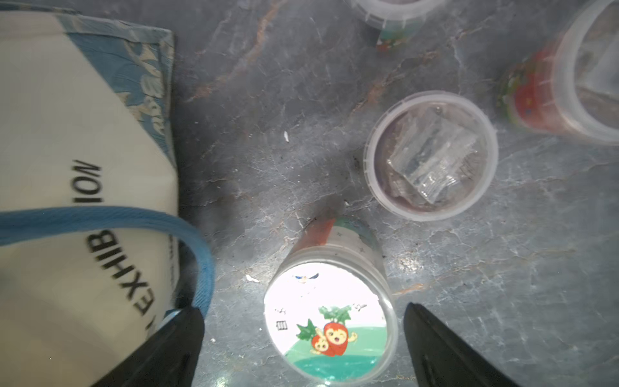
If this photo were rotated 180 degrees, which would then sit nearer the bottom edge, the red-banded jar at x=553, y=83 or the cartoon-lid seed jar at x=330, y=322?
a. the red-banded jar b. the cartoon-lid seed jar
a.
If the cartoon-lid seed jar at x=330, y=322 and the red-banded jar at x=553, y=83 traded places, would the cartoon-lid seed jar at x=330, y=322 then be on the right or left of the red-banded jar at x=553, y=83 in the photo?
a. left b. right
b.
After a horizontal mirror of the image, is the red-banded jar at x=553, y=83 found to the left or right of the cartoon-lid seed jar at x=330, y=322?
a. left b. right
a.
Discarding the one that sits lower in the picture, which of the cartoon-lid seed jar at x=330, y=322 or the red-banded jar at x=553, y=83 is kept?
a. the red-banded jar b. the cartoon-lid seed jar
a.
